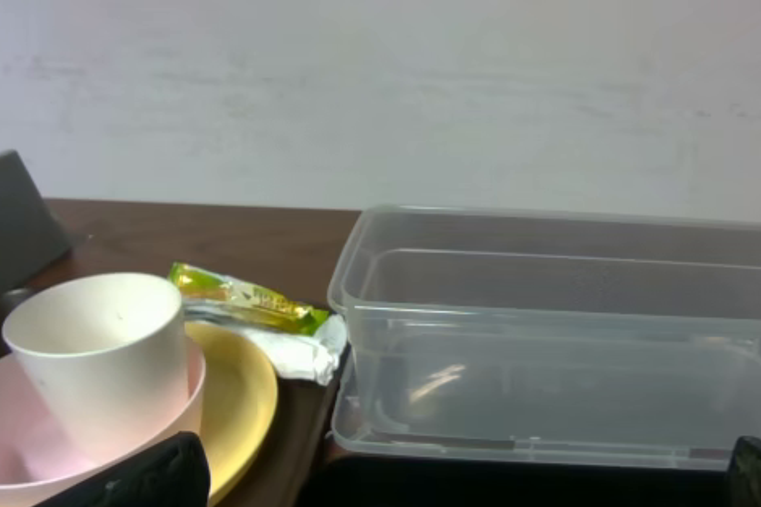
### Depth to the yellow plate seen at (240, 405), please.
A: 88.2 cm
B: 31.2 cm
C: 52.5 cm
B

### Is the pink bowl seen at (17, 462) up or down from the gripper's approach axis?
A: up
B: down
B

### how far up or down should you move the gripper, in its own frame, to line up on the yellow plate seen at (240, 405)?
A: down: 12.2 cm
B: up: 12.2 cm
A

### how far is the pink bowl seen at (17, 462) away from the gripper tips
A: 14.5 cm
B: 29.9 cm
B

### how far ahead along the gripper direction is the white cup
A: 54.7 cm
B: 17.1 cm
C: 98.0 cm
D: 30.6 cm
B

